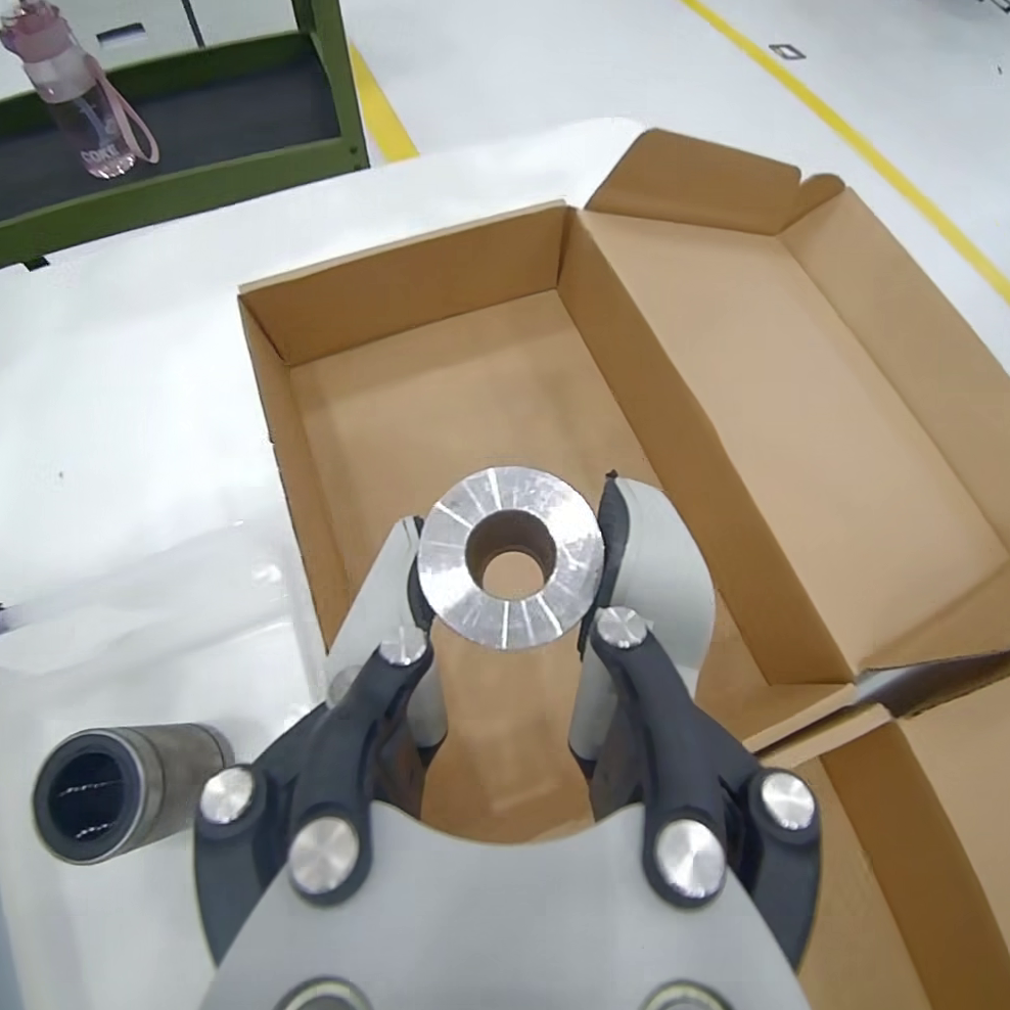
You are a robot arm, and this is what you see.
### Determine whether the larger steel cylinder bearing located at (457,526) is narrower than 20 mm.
no

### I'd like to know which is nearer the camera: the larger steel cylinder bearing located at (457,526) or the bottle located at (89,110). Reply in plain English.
That would be the larger steel cylinder bearing.

